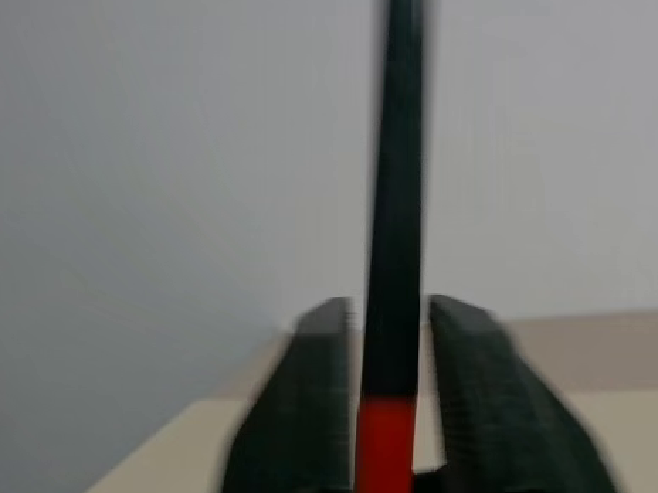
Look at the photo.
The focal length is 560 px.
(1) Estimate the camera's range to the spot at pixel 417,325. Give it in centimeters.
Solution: It's 9.4 cm away.
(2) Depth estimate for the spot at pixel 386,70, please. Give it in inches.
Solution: Approximately 3.8 in.
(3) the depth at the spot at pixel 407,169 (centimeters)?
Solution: The camera is 9.4 cm from the spot at pixel 407,169.
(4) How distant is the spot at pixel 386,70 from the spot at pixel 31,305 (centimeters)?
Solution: About 83.0 cm, straight-line.
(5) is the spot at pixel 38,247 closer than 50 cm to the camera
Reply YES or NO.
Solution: NO.
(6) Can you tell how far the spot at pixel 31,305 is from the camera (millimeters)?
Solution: Roughly 795 mm.
